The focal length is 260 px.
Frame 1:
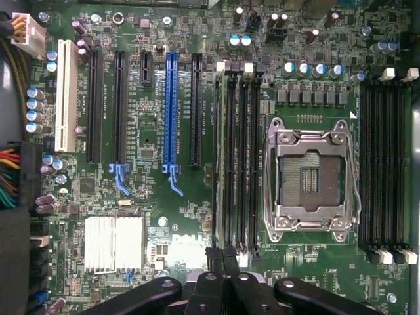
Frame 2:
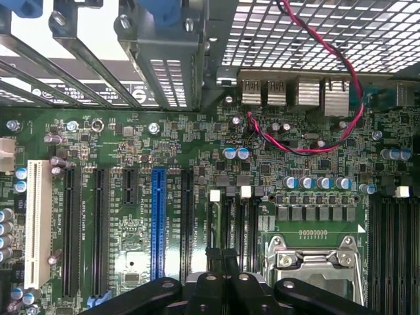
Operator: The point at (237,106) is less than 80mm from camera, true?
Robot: No
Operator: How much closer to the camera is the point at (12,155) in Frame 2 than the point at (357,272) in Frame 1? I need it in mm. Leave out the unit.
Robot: 39
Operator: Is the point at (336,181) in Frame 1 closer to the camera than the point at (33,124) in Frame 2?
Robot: No
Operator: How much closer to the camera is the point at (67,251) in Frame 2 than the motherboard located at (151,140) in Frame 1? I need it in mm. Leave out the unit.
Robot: 32
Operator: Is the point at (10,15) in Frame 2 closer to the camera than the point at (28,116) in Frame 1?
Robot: Yes
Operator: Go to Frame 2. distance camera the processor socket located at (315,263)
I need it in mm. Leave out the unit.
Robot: 190
